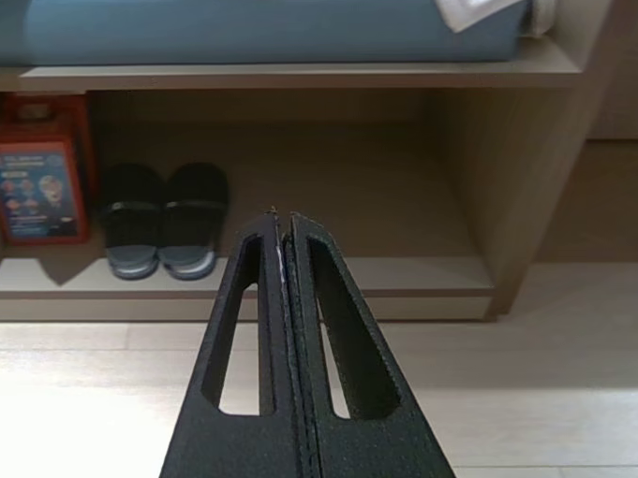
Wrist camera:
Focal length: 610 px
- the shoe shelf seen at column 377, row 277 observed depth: 39 in
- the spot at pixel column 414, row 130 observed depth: 52 in
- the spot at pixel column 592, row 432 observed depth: 35 in
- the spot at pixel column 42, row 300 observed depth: 36 in
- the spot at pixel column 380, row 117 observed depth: 52 in
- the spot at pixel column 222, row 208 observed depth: 41 in
